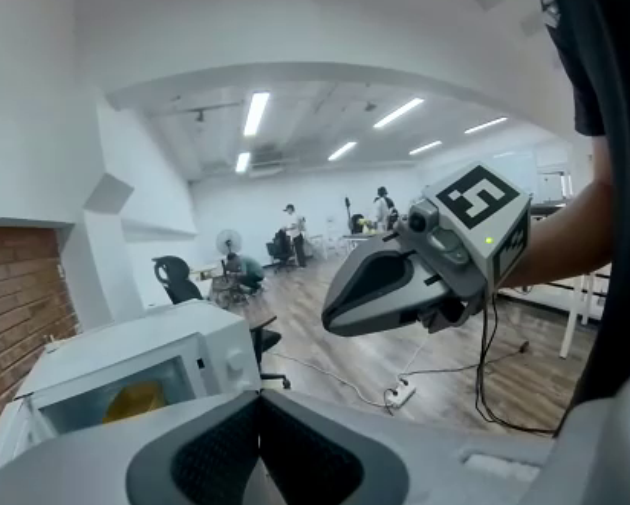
1. How far is point column 352, row 279 from me, looking through this camera?
~22 cm.
2. Check whether the distance from the camera to point column 321, row 202 exceeds 800 cm. Reply YES or NO.
NO.
3. Is distance camera to point column 453, row 120 smaller than 800 cm? Reply YES or NO.
YES.
4. What's the camera depth reading for point column 234, row 286?
~411 cm.
